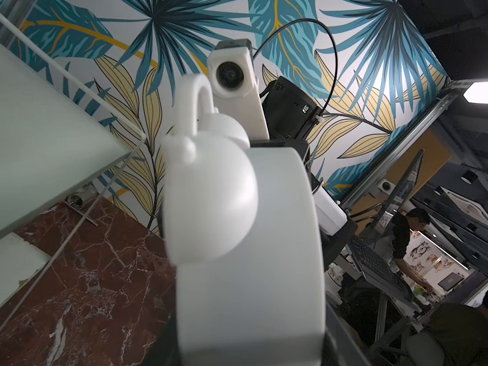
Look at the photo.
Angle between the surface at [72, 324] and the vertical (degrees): 90°
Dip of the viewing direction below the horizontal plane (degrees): 14°
